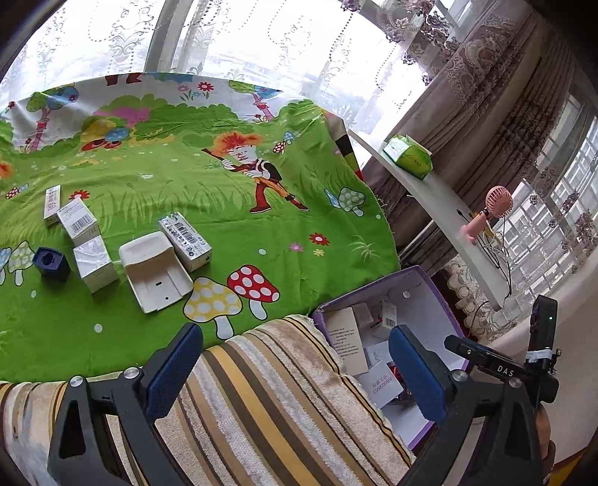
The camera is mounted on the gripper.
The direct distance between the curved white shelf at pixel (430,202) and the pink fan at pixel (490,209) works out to 192 mm.
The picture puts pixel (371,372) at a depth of 303 mm.
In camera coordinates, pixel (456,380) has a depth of 61 mm.
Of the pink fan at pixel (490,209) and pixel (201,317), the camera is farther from the pink fan at pixel (490,209).
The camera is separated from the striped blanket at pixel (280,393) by 140 mm.
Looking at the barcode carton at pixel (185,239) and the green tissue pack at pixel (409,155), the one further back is the green tissue pack.
